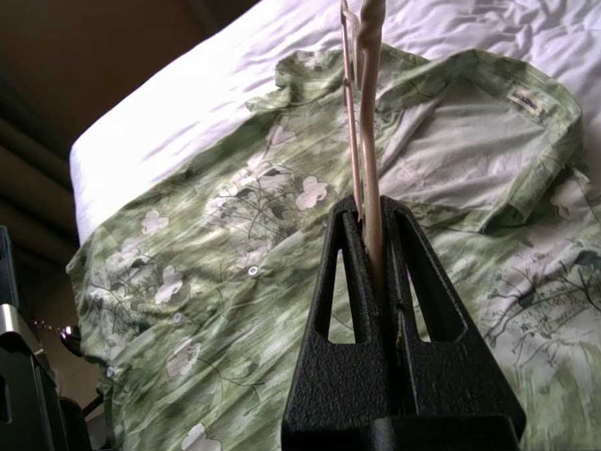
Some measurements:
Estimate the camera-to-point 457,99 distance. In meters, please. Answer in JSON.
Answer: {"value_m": 0.50}
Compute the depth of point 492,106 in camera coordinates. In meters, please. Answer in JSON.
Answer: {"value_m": 0.48}
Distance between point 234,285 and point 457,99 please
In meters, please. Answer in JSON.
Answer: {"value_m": 0.34}
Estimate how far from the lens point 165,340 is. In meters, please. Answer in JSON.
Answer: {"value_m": 0.50}
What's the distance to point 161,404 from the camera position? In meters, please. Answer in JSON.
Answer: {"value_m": 0.46}
